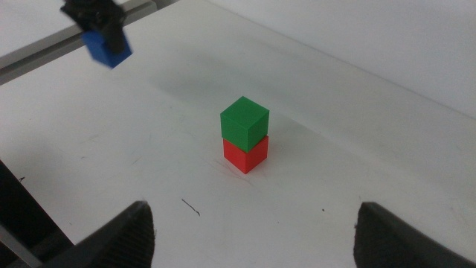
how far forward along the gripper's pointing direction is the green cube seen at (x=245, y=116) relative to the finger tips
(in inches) 13.4
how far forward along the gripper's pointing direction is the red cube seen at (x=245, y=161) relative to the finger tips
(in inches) 14.1
